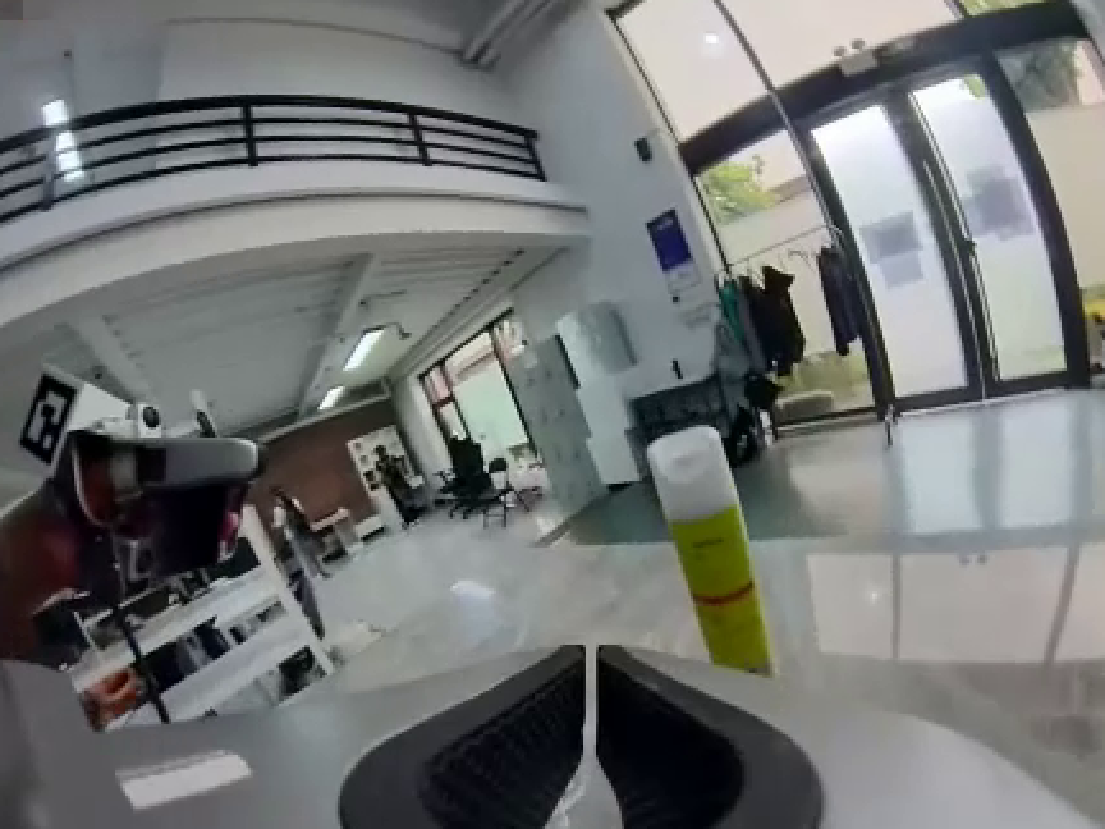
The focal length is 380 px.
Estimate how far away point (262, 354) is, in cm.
310.3
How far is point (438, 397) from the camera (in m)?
5.220
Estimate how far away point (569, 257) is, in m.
3.503
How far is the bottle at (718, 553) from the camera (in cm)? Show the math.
Physical size ≈ 5.2 cm
Endpoints: (680, 565), (749, 544)
Size in the image = √((749 - 680)² + (565 - 544)²) = 72 px
Distance = focal length · physical size / size in the image = 380 · 5.2 / 72 = 27.4 cm
